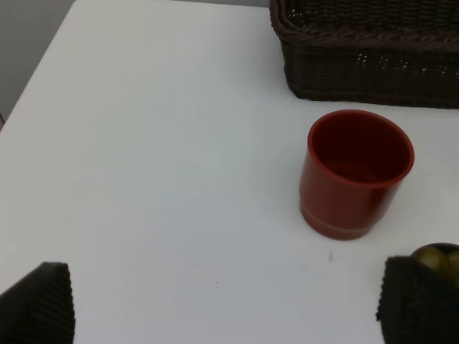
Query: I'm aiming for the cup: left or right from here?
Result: right
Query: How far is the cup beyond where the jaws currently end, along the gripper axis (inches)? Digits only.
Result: 11.4
